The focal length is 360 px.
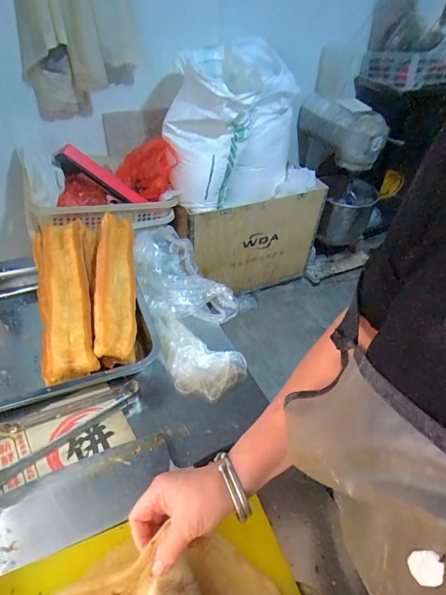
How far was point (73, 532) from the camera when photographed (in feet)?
1.288

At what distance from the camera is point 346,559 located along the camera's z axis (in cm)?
39.3

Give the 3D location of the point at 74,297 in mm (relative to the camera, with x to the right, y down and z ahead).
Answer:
(-224, 0, 553)

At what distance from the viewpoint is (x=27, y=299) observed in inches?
25.20

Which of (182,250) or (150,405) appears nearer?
(150,405)

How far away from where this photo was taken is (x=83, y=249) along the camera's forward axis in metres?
0.622

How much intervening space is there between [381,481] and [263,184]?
5.044ft

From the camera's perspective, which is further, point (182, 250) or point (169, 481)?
point (182, 250)

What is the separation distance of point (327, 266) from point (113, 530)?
1.825 m

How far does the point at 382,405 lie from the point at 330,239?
1.890 m

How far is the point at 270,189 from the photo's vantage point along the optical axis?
1.671 metres

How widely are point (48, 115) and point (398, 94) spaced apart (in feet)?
5.258

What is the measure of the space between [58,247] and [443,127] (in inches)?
91.15

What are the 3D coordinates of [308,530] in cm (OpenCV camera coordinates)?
(9.7, 26.4, 41.3)

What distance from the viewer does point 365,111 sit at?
1657 mm

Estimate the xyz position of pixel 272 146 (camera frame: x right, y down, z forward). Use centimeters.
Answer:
(21.3, -64.8, 157.1)

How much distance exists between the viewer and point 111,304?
53.2 centimetres

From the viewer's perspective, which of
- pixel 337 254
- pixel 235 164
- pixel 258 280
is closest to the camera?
pixel 235 164

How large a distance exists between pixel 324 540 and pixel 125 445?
0.256 metres

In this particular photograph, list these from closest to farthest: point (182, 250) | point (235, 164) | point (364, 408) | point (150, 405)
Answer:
point (364, 408), point (150, 405), point (182, 250), point (235, 164)

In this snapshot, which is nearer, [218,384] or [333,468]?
[333,468]

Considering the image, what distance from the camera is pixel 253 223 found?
5.149 ft

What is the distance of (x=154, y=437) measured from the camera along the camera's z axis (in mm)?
467
